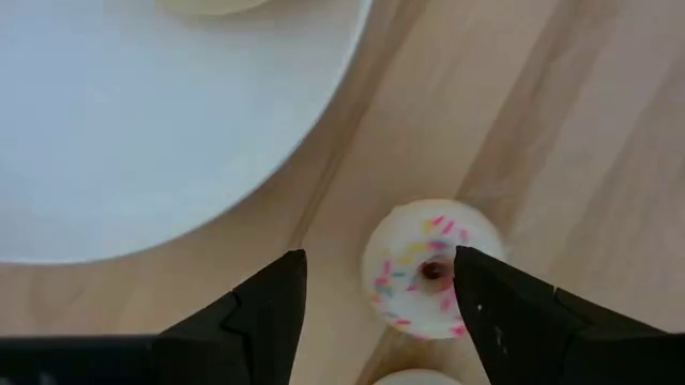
### Is the white donut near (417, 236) farther from the gripper's fingertips than 4 cm, taking the shortest straight path?
Options: Yes | No
No

### Quick check: is the white plate near (163, 106) within 4 cm of the fingertips on the gripper, as the crow flies?
Options: Yes | No
No

